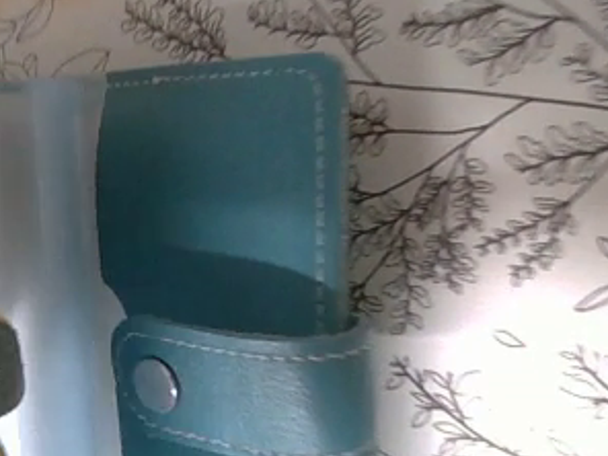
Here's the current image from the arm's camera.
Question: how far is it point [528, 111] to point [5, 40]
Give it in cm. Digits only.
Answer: 11.8

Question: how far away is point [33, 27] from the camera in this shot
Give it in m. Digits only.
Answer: 0.179

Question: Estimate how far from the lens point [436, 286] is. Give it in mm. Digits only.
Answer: 146

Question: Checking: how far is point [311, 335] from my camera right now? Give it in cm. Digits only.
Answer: 12.8

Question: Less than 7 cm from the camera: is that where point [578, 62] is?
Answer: No.

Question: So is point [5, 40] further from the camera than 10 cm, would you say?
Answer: Yes.

